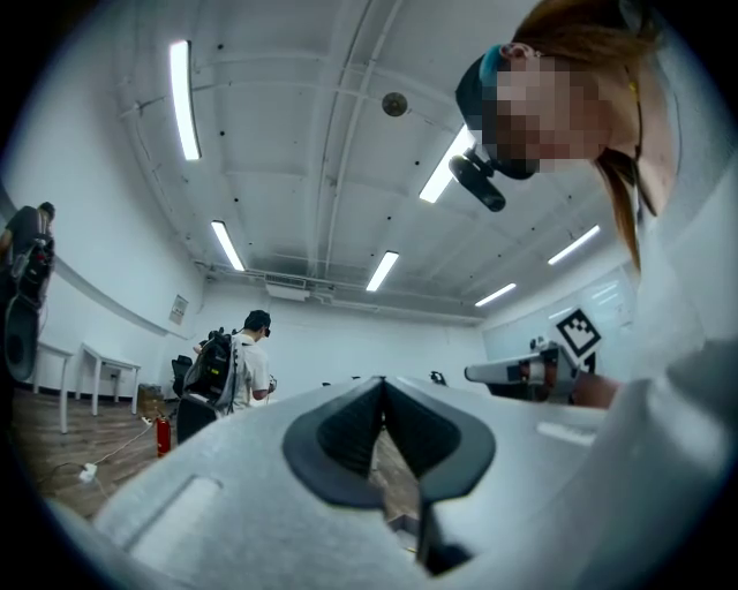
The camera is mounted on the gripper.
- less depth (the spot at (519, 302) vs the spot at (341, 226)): The spot at (341, 226)
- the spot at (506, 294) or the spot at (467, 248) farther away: The spot at (506, 294)
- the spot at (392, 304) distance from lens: 4.13 m
